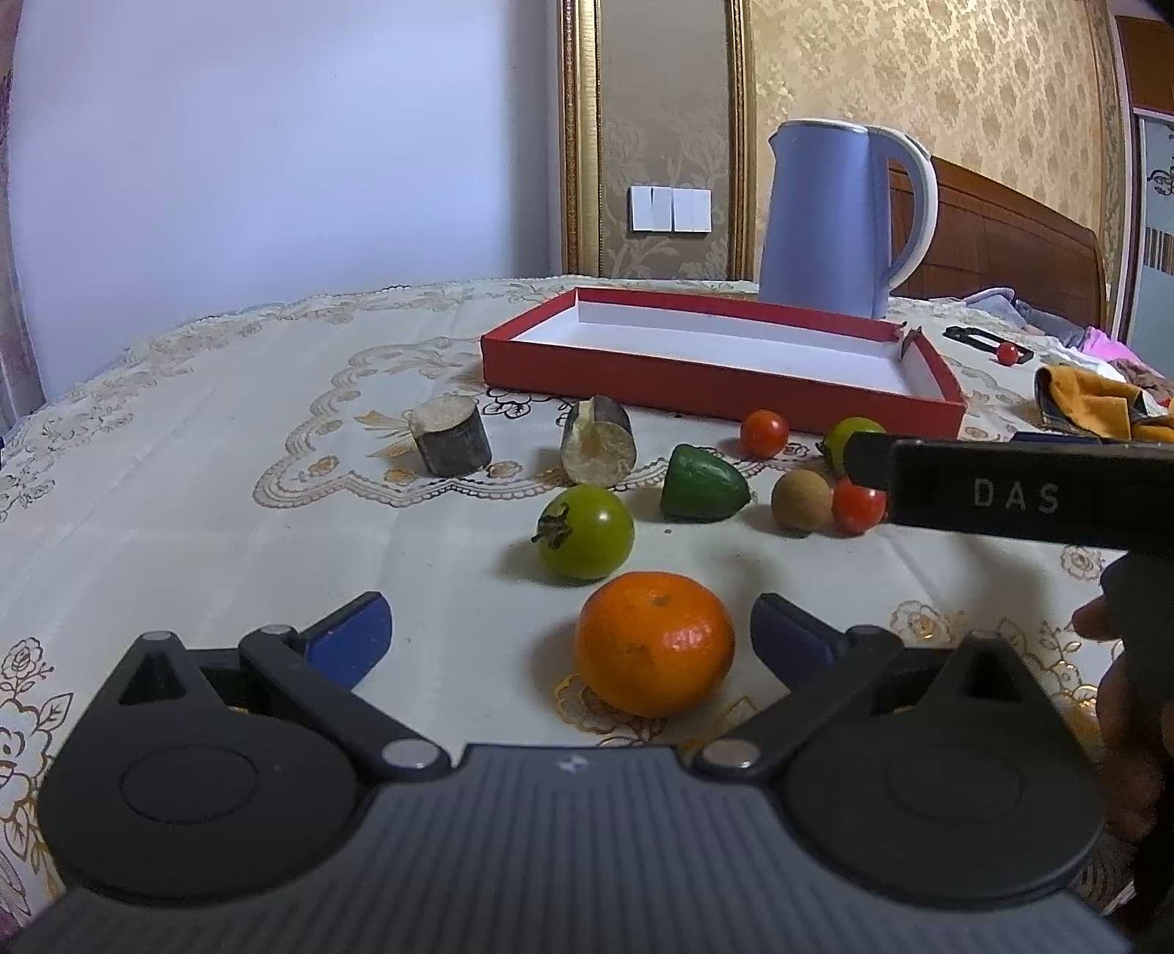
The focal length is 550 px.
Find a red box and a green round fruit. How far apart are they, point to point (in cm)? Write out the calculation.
Red box: at (882, 369), depth ≈ 40.0 cm
Green round fruit: at (585, 534), depth ≈ 18.3 cm
Difference in the image plane ≈ 27.4 cm
Depth difference = 40.0 − 18.3 = 21.7 cm
Straight-line distance = √(difference in the image plane² + depth difference²) = √(27.4² + 21.7²) = 35.0 cm
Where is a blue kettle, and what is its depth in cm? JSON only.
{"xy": [829, 227], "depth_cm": 47.4}
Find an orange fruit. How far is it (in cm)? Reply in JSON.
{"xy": [654, 637], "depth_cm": 13.3}
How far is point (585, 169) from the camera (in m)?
0.890
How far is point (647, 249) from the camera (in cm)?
100.5
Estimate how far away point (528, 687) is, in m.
0.153
